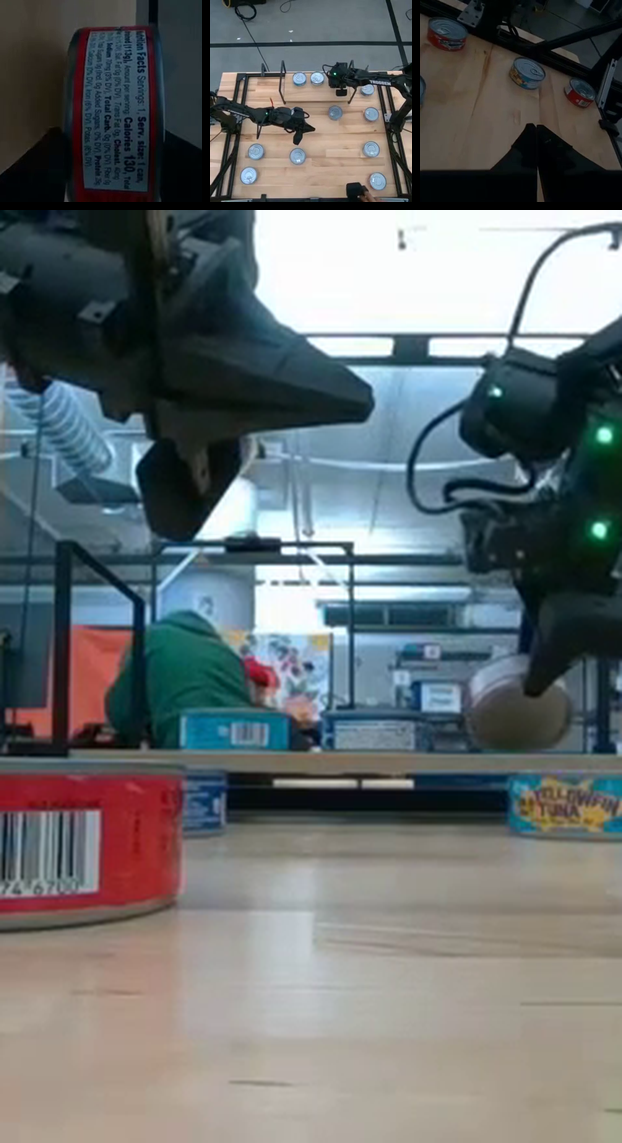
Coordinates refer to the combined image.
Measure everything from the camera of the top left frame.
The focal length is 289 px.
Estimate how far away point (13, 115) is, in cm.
15.0
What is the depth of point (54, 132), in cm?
9.8
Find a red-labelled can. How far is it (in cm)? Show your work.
Pixel: (118, 123)
Edges: (63, 122), (162, 122)
Span in the image = 162 - 63 = 99 px
Actual span ≈ 3.1 cm
Depth = focal length × actual span / span in the image = 289 × 3.1 / 99 = 9.0 cm
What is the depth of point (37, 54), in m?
0.154
